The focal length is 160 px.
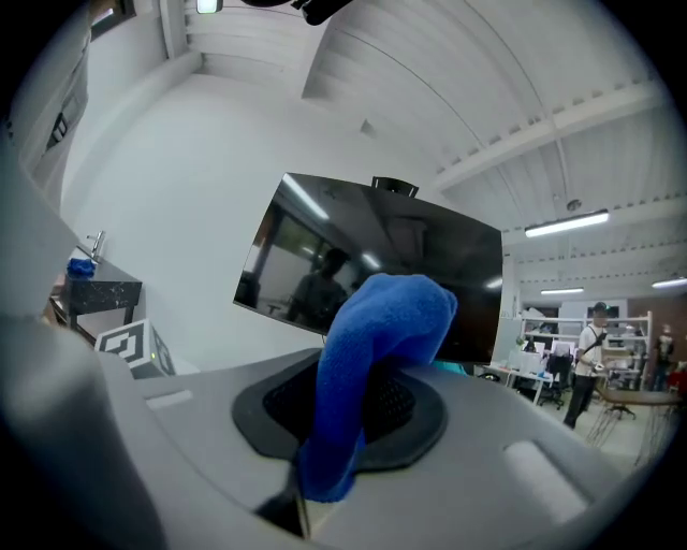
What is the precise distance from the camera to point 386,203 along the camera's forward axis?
70.4cm

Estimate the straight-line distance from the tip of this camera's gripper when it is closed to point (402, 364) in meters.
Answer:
0.047

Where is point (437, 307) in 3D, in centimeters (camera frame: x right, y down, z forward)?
(5.3, 2.2, 8.5)

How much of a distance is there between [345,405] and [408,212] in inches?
30.12

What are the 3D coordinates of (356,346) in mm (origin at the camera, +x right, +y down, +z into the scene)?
(6, 40, 79)

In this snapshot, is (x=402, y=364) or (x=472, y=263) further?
(x=472, y=263)

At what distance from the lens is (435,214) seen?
2.270 feet

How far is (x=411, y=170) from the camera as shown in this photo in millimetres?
1642

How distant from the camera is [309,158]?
1202mm

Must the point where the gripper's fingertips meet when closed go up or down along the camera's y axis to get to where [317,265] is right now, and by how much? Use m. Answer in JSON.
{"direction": "up", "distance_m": 0.071}

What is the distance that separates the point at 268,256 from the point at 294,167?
0.921 m

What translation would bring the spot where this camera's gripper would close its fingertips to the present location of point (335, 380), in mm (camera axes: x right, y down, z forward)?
(2, 8, -27)

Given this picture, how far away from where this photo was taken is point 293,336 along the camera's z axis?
0.972 m

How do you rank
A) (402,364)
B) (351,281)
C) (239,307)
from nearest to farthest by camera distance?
(402,364) < (351,281) < (239,307)

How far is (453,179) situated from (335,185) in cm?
162.4

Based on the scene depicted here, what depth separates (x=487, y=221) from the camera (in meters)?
2.068

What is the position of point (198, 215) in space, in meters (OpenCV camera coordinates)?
(-1.012, -0.380, 0.861)

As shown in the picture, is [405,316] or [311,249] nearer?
[405,316]

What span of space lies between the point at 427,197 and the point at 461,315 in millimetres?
1584

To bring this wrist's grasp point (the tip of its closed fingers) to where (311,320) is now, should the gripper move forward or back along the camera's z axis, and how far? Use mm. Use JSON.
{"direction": "forward", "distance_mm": 504}

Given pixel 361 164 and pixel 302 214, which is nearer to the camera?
pixel 302 214

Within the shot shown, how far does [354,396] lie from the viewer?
0.267ft

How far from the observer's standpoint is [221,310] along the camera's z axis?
0.871 metres

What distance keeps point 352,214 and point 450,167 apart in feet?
5.847

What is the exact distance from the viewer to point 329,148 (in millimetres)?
1268

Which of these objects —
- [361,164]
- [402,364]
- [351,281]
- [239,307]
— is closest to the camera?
[402,364]

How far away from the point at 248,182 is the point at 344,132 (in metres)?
1.069
